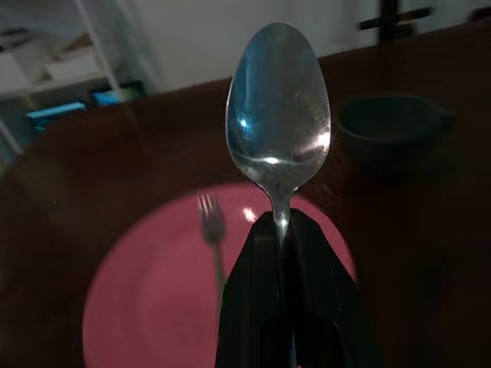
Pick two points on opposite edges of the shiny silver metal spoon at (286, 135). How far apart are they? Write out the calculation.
Real span ≈ 4.2 cm
Endpoints: (225, 135), (330, 135)
Span in the image = 330 - 225 = 105 px
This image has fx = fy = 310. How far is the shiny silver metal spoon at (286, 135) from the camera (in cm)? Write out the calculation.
Distance = focal length × real span / span in the image = 310 × 4.2 / 105 = 12.4 cm
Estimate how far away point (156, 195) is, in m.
0.37
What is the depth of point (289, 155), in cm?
12.0
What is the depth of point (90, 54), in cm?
111.5
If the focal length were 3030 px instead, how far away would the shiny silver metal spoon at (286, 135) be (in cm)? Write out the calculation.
Distance = focal length × real span / span in the image = 3030 × 4.2 / 105 = 121.2 cm
